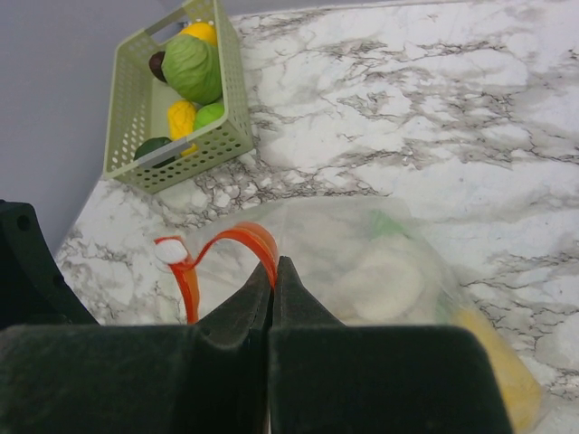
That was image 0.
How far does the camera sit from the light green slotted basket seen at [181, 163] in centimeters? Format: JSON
{"value_cm": 50.1}

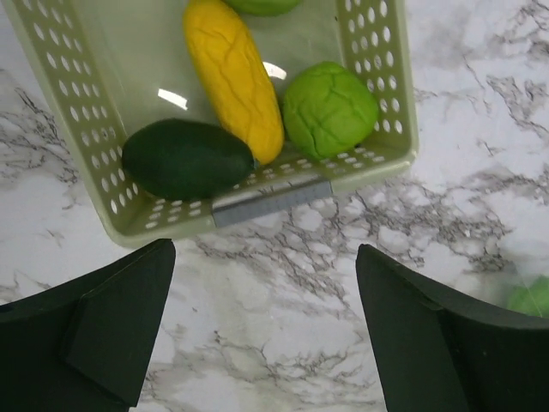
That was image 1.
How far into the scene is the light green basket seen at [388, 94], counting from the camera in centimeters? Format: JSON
{"value_cm": 22.8}

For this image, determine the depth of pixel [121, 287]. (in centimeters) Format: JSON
{"value_cm": 10.1}

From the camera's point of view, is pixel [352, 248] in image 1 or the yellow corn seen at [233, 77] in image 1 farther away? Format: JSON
{"value": "pixel [352, 248] in image 1"}

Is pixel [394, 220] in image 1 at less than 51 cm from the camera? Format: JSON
{"value": true}

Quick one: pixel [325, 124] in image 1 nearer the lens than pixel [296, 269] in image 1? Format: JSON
{"value": true}

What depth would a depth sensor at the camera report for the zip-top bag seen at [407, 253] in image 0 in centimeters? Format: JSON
{"value_cm": 28.7}

